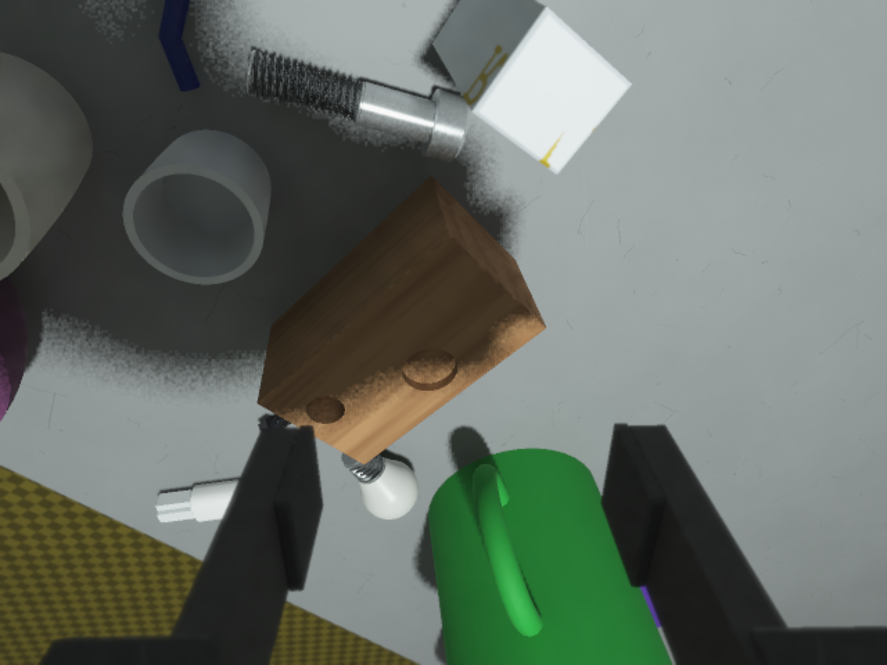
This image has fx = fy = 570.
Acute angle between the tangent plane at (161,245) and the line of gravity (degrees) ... 2 degrees
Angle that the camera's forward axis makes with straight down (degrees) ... 38 degrees
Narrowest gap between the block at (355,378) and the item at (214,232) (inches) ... 1.1 inches
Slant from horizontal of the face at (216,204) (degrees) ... 0 degrees
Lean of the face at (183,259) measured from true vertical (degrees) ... 2 degrees
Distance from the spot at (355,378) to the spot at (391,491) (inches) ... 3.4 inches
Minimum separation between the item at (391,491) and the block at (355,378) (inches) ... 0.9 inches
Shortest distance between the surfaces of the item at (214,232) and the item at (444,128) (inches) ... 0.6 inches
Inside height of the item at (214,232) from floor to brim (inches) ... 1.0 inches
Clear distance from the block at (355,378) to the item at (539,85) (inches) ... 1.2 inches
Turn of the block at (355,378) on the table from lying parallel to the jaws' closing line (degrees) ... 42 degrees
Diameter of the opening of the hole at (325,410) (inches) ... 0.5 inches
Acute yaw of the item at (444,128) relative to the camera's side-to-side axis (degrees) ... 17 degrees
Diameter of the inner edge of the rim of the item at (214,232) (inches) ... 1.2 inches
